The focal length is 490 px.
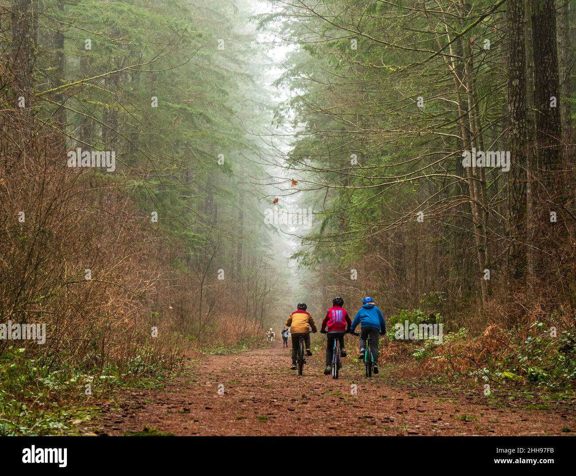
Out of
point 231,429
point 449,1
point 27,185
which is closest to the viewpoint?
point 231,429

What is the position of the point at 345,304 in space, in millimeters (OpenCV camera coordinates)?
(2749, 3174, 23594)

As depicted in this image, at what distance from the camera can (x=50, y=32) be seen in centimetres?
1730

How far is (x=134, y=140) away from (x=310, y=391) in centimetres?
1692

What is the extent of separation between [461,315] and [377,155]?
5.66m

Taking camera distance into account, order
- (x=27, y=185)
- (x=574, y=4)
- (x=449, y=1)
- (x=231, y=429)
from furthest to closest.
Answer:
(x=574, y=4) → (x=449, y=1) → (x=27, y=185) → (x=231, y=429)

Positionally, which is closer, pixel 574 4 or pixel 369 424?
pixel 369 424

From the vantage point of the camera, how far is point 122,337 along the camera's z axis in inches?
384

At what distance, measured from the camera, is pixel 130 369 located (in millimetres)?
8633

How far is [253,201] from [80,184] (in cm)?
3777

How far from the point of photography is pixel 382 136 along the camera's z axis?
11.8m

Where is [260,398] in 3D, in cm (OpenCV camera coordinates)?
(-45, 259, 793)

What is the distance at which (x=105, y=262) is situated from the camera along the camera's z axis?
9.75 metres

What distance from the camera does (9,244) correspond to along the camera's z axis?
7227mm

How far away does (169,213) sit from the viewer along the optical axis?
22.8m

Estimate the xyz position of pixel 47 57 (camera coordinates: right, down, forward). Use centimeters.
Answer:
(-576, -433, 1177)

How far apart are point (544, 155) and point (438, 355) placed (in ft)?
16.0

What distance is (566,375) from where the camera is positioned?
7.73 meters

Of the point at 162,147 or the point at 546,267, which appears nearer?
the point at 546,267

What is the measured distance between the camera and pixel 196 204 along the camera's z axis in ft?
105

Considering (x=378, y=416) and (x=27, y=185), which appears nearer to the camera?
(x=378, y=416)

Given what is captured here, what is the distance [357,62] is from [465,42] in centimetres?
426

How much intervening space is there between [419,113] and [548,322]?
18.8ft
